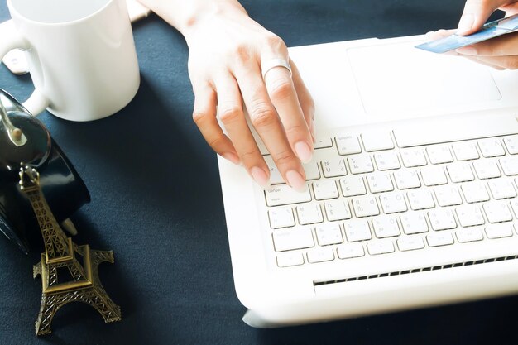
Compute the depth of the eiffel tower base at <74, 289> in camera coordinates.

~21.3 inches

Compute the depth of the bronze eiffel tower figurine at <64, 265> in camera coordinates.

~21.0 inches

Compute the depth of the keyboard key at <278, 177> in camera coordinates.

~21.9 inches

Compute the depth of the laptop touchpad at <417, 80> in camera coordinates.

~23.9 inches

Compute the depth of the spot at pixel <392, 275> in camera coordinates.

~20.5 inches

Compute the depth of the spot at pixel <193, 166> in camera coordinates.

~24.1 inches

